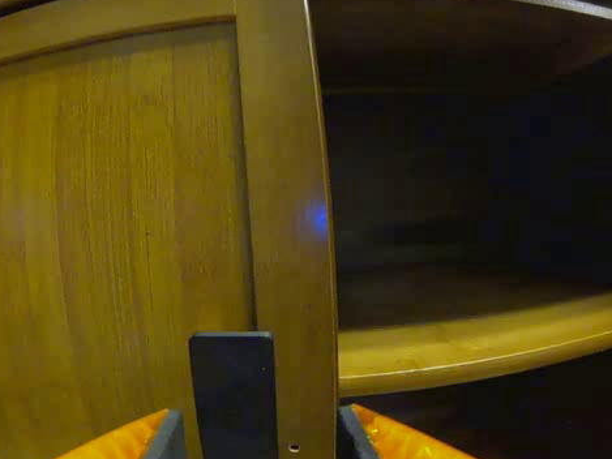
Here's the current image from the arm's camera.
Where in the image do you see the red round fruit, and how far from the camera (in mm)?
No red round fruit in view, so I can't say.
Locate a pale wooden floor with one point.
This photo doesn't show any pale wooden floor.
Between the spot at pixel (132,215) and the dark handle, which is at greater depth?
the spot at pixel (132,215)
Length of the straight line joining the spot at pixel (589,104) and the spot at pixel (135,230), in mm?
382 millimeters
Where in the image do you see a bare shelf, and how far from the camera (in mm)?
(505,333), 217 millimeters
